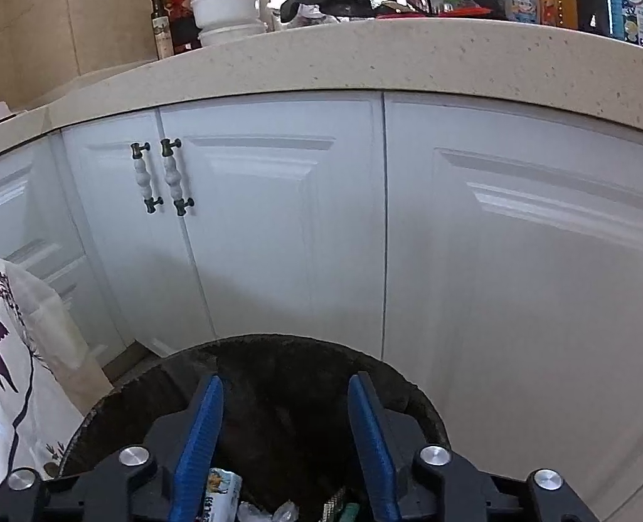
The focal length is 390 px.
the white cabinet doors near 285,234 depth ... 0.481 metres.
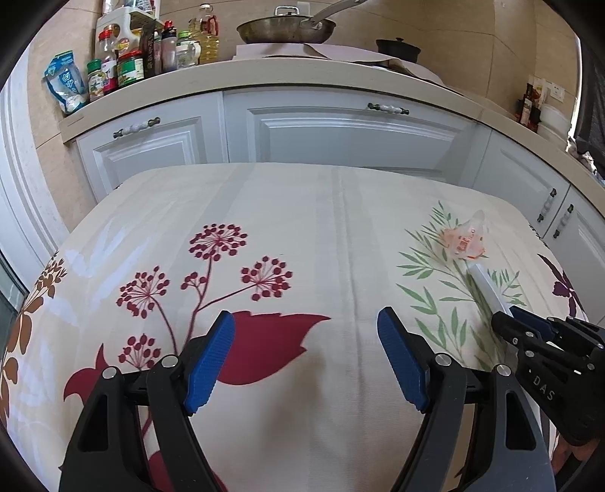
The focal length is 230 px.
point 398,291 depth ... 0.174 metres.
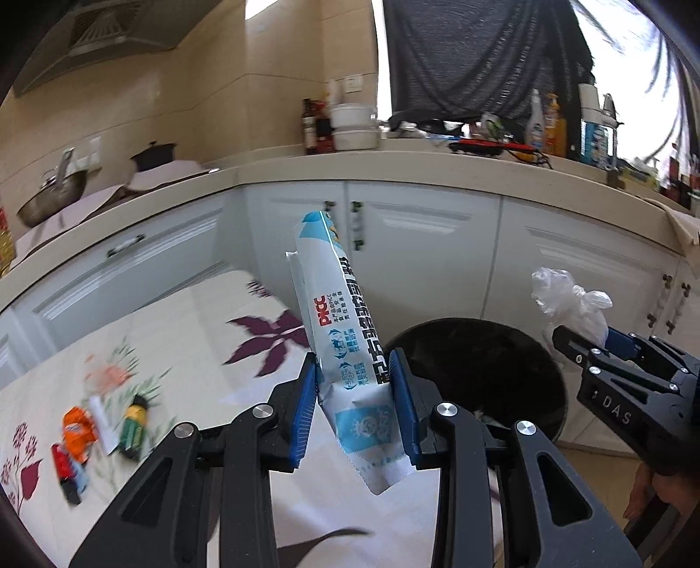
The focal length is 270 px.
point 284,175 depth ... 0.640 metres.
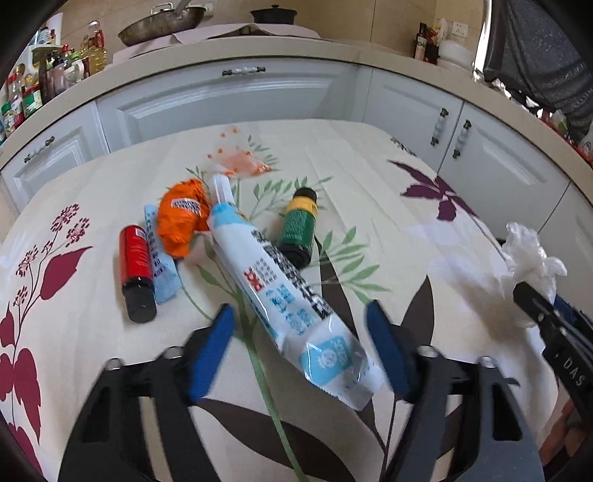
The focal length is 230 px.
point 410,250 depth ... 0.167 metres.
